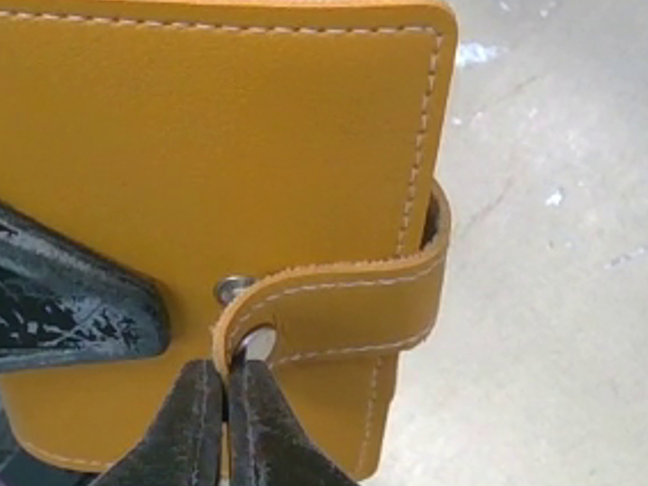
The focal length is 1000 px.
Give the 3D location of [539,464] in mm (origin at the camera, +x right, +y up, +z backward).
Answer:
(94, -98, -449)

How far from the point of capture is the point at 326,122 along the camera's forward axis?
129 millimetres

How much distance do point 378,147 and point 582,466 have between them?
0.343 m

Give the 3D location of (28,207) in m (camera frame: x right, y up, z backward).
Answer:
(-0.042, 0.005, -0.139)

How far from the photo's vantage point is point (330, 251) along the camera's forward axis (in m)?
0.143

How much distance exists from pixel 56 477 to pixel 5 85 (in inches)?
19.42

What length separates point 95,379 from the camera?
16.3 centimetres

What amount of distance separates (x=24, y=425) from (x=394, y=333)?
0.071m

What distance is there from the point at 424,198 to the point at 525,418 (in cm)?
33.8

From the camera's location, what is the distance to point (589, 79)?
47.1cm

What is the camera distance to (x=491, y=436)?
0.461 metres

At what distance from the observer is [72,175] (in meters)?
0.136

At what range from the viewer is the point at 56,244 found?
140mm

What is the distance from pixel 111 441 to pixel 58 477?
432mm

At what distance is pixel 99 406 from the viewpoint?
0.168m

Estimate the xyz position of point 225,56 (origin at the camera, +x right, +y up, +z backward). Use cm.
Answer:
(-1.2, 2.3, -12.3)

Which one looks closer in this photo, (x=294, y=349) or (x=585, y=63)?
(x=294, y=349)

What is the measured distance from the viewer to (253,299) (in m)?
0.141

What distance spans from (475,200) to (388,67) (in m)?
0.370
